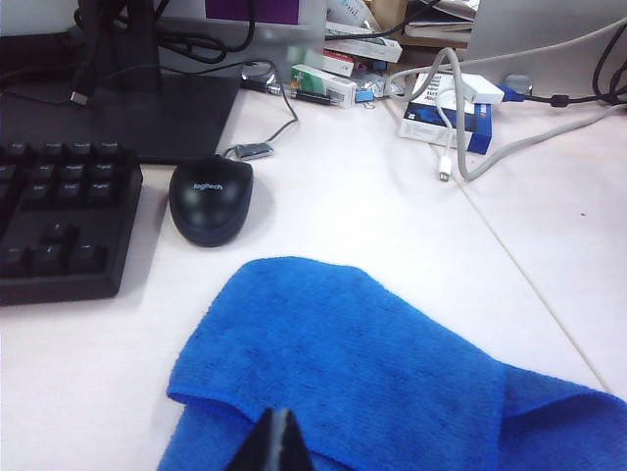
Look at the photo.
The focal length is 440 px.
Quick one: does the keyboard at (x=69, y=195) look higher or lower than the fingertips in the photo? higher
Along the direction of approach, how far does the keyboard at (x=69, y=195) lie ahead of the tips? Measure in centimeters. 21 cm
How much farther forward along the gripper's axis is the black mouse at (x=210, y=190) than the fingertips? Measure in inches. 9 in
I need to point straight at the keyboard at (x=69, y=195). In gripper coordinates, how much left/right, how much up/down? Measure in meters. left: 0.16 m, down: 0.04 m
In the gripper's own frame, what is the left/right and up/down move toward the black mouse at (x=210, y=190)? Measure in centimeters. left: 7 cm, down: 5 cm
